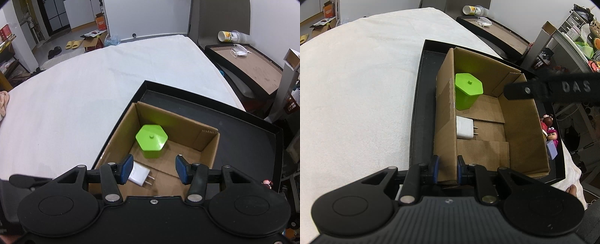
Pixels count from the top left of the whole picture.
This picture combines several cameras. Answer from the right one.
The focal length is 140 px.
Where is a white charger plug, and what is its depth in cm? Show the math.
Position in the image: (465, 127)
Edges: (467, 118), (467, 139)
Size in pixels = 139 - 118 = 21 px
True size ≈ 3.7 cm
Depth = focal length * true size / size in pixels = 140 * 3.7 / 21 = 24.7 cm
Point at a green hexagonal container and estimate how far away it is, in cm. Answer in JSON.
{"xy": [467, 91], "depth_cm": 22.7}
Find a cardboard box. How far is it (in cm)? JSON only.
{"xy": [523, 127], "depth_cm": 23.5}
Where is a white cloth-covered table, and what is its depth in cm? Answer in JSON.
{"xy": [356, 84], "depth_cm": 23.8}
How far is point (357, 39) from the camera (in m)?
0.30
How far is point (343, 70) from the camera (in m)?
0.24
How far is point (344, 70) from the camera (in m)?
0.24
